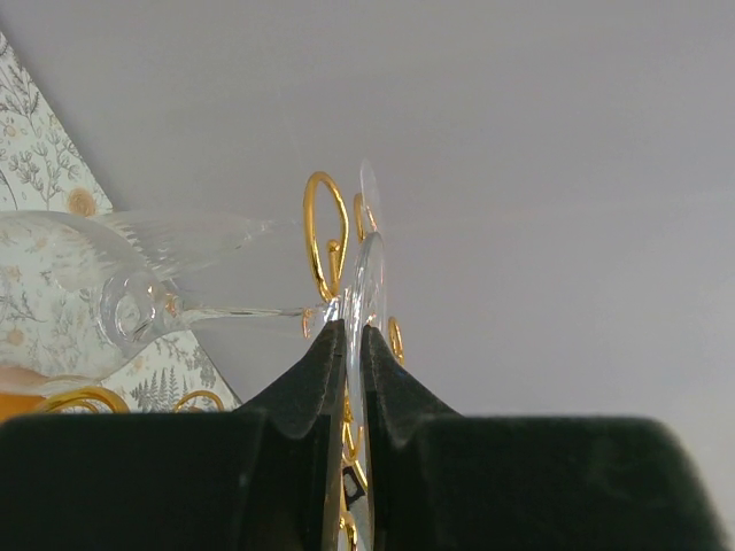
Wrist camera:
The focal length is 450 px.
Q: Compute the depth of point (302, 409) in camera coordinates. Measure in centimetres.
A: 7.9 centimetres.
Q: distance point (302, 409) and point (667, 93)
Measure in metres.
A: 0.488 metres.
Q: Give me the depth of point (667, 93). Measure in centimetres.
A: 41.3 centimetres.
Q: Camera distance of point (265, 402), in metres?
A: 0.083 metres.
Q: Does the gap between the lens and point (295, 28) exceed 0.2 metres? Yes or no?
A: Yes.
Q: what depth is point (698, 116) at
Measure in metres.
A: 0.425 metres.
